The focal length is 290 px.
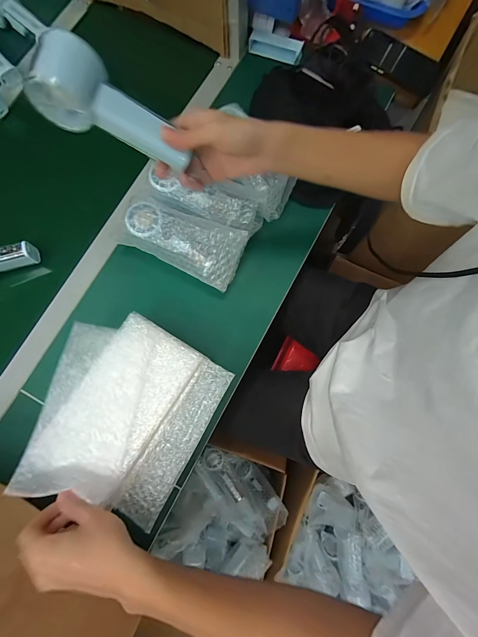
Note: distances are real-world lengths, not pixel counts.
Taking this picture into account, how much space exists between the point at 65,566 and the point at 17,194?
73.3 cm

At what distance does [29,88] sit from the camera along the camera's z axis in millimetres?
259

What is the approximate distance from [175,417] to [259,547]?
22.97 inches

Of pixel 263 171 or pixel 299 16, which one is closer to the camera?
pixel 263 171

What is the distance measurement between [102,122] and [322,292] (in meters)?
0.427

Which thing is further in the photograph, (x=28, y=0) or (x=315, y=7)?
(x=28, y=0)

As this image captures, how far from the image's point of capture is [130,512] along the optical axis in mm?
365

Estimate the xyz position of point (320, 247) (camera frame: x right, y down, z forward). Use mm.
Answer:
(229, -200, 805)

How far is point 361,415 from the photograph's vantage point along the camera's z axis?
0.396 m

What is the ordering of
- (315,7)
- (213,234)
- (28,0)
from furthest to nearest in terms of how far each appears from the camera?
(28,0)
(315,7)
(213,234)

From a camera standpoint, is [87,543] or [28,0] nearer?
[87,543]

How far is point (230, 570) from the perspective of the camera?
2.315ft

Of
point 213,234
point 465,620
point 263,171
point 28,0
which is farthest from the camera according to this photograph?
point 28,0

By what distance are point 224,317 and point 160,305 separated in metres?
0.109

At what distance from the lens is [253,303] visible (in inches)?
20.15

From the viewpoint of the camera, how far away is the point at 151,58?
637mm

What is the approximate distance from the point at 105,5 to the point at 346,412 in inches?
35.65

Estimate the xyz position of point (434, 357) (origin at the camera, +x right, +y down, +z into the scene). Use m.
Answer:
(0.194, 0.039, 0.286)

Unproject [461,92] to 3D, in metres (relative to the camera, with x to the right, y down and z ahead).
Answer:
(0.492, -0.498, 0.635)

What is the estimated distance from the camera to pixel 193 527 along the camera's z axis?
699 mm

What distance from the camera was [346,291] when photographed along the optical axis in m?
0.573

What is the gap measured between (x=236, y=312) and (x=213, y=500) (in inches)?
21.15

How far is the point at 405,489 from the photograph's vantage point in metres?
0.287
